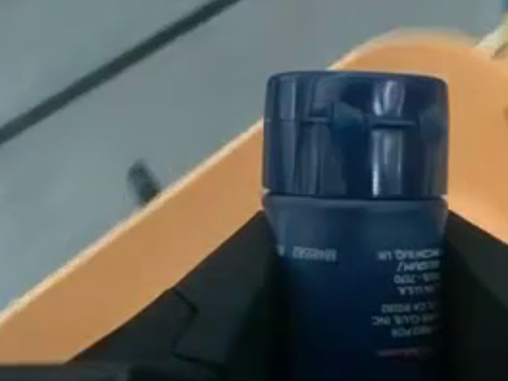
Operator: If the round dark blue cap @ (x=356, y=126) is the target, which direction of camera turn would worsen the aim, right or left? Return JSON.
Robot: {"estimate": "left"}
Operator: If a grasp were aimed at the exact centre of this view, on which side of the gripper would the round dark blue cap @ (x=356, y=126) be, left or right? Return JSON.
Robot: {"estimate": "right"}
